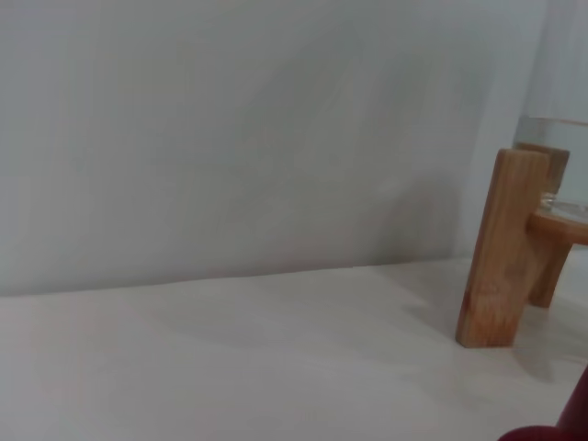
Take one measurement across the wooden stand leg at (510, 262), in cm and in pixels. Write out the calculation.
Real size ≈ 13.9 cm
Endpoints: (491, 345), (536, 152)
Size in pixels = √((536 − 491)² + (345 − 152)²) = 198 px
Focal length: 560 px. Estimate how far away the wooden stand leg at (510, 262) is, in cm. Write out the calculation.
Distance = focal length × real size ÷ size in pixels = 560 × 13.9 ÷ 198 = 39.3 cm
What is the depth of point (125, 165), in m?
0.409
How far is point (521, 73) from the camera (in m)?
0.583
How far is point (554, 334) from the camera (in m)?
0.448
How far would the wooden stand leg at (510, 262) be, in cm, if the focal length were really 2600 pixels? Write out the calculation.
Distance = focal length × real size ÷ size in pixels = 2600 × 13.9 ÷ 198 = 182.5 cm
